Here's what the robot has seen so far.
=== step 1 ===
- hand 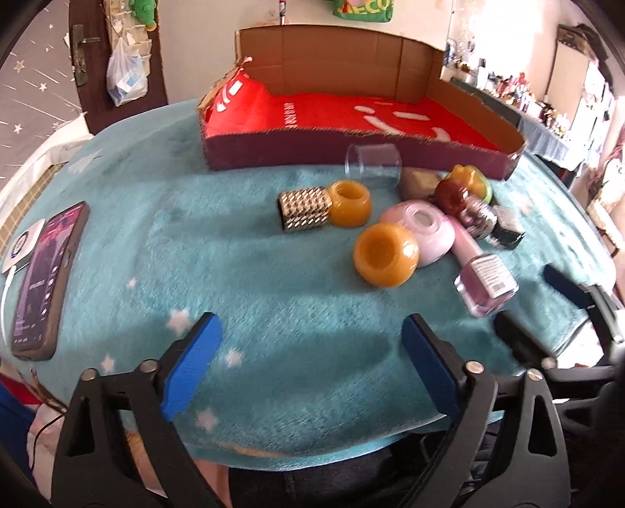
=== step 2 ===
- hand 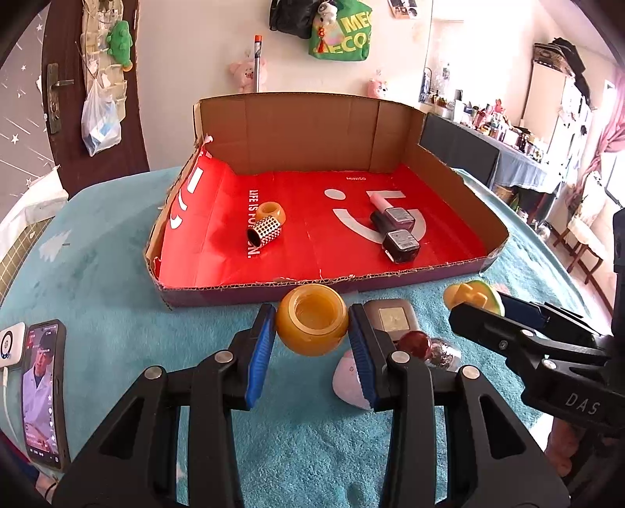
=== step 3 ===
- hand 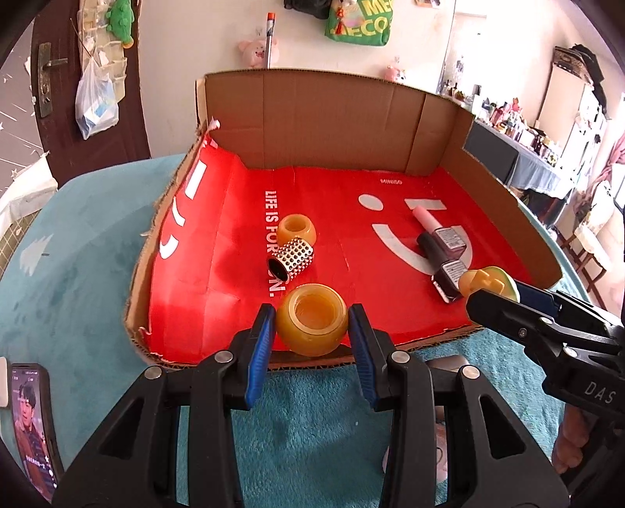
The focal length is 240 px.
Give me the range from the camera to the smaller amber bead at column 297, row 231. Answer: 21.8 cm
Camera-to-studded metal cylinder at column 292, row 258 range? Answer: 17.9 cm
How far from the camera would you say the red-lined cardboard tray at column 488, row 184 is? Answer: 24.5 cm
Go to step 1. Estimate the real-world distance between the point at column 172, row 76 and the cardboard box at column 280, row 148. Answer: 146.5 cm
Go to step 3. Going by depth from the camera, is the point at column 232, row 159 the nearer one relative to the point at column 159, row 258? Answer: No
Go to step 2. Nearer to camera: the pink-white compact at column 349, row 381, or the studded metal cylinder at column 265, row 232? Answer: The pink-white compact
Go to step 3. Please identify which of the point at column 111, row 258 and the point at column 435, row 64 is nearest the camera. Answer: The point at column 111, row 258
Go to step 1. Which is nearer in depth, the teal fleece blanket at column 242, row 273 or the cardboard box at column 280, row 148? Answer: The teal fleece blanket
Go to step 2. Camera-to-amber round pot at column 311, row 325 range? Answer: 11.2 cm
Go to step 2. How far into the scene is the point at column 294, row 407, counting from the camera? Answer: 14.3 cm
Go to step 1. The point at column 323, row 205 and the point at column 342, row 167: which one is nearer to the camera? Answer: The point at column 323, row 205
